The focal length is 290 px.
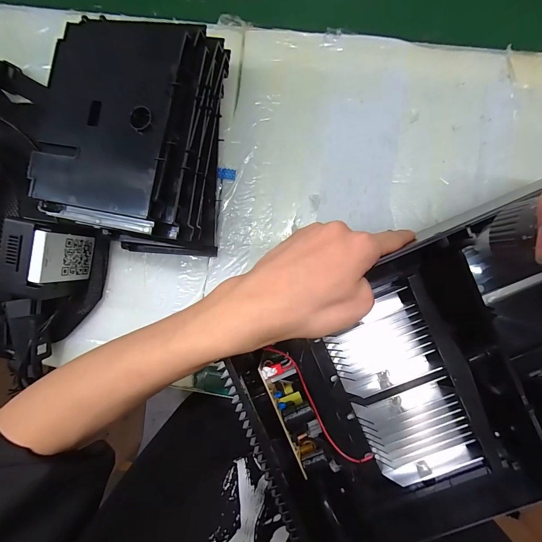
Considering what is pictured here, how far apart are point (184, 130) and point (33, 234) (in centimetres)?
17.5

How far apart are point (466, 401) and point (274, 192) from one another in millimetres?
261

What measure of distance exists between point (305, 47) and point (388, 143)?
0.142 meters

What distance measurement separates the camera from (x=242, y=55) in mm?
334

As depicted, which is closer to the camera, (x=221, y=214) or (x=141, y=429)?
(x=221, y=214)

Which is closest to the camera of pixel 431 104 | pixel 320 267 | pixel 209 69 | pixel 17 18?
pixel 320 267

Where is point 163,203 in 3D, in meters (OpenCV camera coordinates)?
(-0.094, -0.059, 0.253)

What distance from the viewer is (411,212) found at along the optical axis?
0.323m

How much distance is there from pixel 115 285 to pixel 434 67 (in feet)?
1.445

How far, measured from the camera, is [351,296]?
0.583 feet

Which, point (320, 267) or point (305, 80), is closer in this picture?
point (320, 267)

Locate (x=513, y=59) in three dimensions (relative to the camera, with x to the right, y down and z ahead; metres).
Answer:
(0.261, -0.227, 0.312)

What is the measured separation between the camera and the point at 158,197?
0.248 metres

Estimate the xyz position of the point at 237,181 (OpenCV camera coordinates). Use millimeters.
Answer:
(-39, -105, 339)

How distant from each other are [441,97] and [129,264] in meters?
0.402

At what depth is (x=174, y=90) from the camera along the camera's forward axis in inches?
9.67

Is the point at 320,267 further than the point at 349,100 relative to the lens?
No

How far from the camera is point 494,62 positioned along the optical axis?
0.314 metres

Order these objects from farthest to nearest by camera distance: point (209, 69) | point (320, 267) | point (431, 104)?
point (431, 104)
point (209, 69)
point (320, 267)

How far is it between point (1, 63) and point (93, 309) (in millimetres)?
303

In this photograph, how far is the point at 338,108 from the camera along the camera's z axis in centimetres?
32.4

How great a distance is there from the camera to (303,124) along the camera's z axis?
32.8cm

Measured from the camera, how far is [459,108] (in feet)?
1.036
